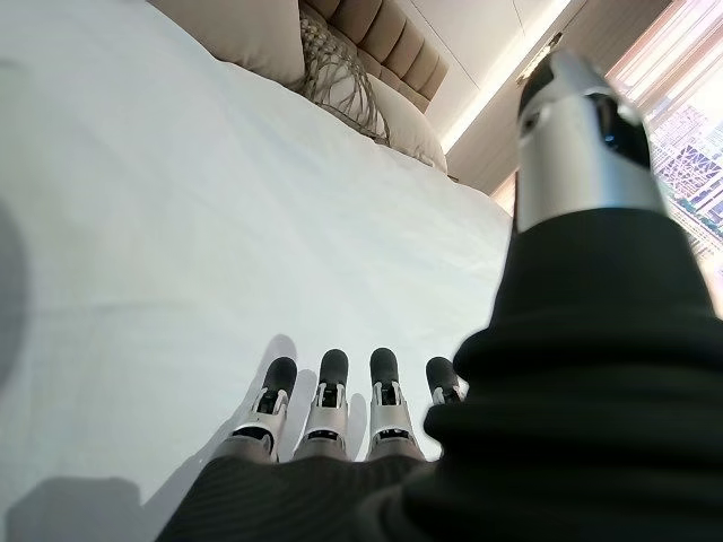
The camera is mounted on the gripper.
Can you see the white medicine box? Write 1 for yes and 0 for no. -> 0
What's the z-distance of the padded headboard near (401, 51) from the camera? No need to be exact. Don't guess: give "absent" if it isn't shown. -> about 152 cm
